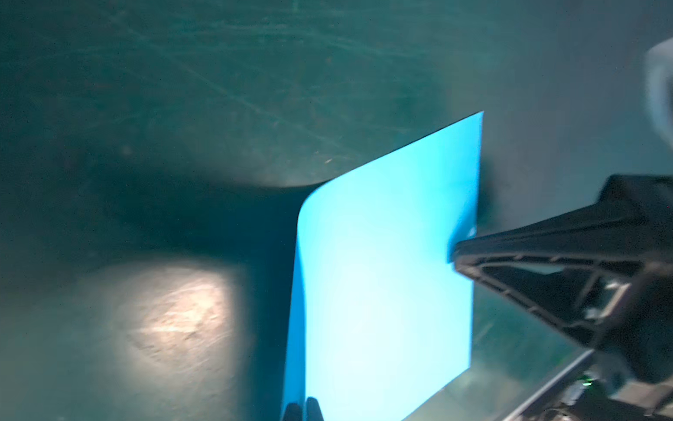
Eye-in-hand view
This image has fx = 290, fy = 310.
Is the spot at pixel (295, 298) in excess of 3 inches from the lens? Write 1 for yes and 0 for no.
1

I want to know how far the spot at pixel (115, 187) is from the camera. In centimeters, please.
9.0 centimeters

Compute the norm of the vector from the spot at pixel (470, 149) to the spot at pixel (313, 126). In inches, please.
4.0 inches

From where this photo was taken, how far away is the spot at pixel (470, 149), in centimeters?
17.8 centimeters

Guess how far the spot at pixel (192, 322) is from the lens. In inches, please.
4.6 inches

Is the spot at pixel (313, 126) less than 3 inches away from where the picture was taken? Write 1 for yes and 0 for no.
0

